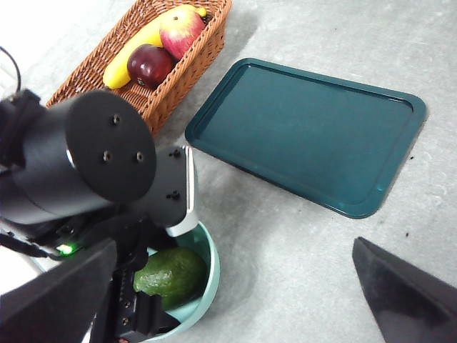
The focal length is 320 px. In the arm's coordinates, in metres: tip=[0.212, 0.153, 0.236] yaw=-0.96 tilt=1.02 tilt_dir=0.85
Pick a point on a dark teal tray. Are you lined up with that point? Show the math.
Dark teal tray: at (308, 135)
Spot straight below the gripper: (316, 331)
Error right in the image ≈ 0.020 m (measured in the arm's xy plane; from this camera angle, the point appears left of the landing spot)
Error up in the image ≈ 0.210 m
Image right, in the arm's axes = (cos(yaw), sin(yaw)) = (cos(-0.96), sin(-0.96)) = (0.574, -0.819)
Image up, in the arm's axes = (-sin(yaw), cos(yaw)) = (0.819, 0.574)
Move = error right × image right + error up × image up = 0.020 × (0.574, -0.819) + 0.210 × (0.819, 0.574) = (0.183, 0.104) m
New position = tip + move = (0.212, 0.153) + (0.183, 0.104) = (0.395, 0.257) m
Distance to move = √(0.183² + 0.104²) = 0.210 m
Lined up (within 0.02 m)? 0.210 ≥ 0.02, so no
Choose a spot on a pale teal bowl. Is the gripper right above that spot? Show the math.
Pale teal bowl: at (213, 266)
Spot straight below the gripper: (316, 331)
Error right in the image ≈ -0.072 m
Error up in the image ≈ 0.045 m
Image right, in the arm's axes = (cos(yaw), sin(yaw)) = (cos(-0.96), sin(-0.96)) = (0.574, -0.819)
Image up, in the arm's axes = (-sin(yaw), cos(yaw)) = (0.819, 0.574)
Move = error right × image right + error up × image up = -0.072 × (0.574, -0.819) + 0.045 × (0.819, 0.574) = (-0.004, 0.085) m
New position = tip + move = (0.212, 0.153) + (-0.004, 0.085) = (0.208, 0.238) m
Distance to move = √((-0.004)² + 0.085²) = 0.085 m
Lined up (within 0.02 m)? 0.085 ≥ 0.02, so no
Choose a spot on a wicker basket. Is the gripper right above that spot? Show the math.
Wicker basket: at (178, 78)
Spot straight below the gripper: (316, 331)
Error right in the image ≈ -0.140 m
Error up in the image ≈ 0.316 m
Image right, in the arm's axes = (cos(yaw), sin(yaw)) = (cos(-0.96), sin(-0.96)) = (0.574, -0.819)
Image up, in the arm's axes = (-sin(yaw), cos(yaw)) = (0.819, 0.574)
Move = error right × image right + error up × image up = -0.140 × (0.574, -0.819) + 0.316 × (0.819, 0.574) = (0.178, 0.296) m
New position = tip + move = (0.212, 0.153) + (0.178, 0.296) = (0.390, 0.449) m
Distance to move = √(0.178² + 0.296²) = 0.345 m
Lined up (within 0.02 m)? 0.345 ≥ 0.02, so no
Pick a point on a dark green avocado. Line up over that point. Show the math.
Dark green avocado: at (170, 277)
Spot straight below the gripper: (316, 331)
Error right in the image ≈ -0.118 m
Error up in the image ≈ 0.041 m
Image right, in the arm's axes = (cos(yaw), sin(yaw)) = (cos(-0.96), sin(-0.96)) = (0.574, -0.819)
Image up, in the arm's axes = (-sin(yaw), cos(yaw)) = (0.819, 0.574)
Move = error right × image right + error up × image up = -0.118 × (0.574, -0.819) + 0.041 × (0.819, 0.574) = (-0.034, 0.120) m
New position = tip + move = (0.212, 0.153) + (-0.034, 0.120) = (0.178, 0.273) m
Distance to move = √((-0.034)² + 0.120²) = 0.125 m
Lined up before the move (within 0.02 m)? 0.125 ≥ 0.02, so no
